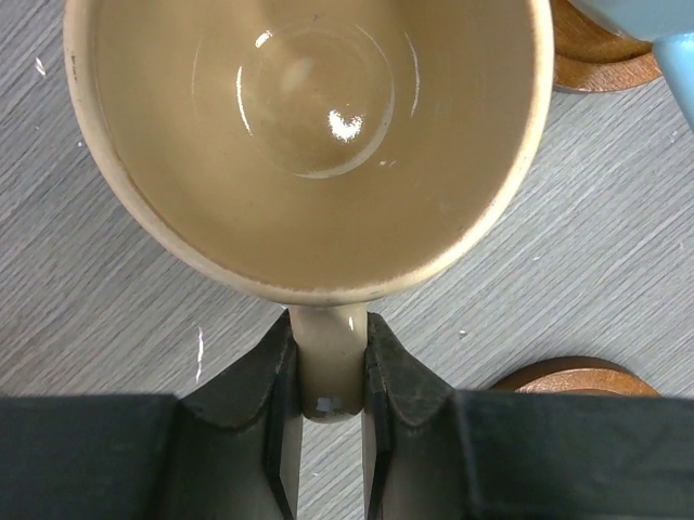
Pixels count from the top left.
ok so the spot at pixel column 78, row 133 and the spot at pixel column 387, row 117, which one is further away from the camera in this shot My answer is the spot at pixel column 78, row 133.
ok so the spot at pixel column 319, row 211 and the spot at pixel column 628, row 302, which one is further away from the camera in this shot My answer is the spot at pixel column 628, row 302.
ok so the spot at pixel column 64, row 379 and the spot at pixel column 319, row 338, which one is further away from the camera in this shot My answer is the spot at pixel column 64, row 379.
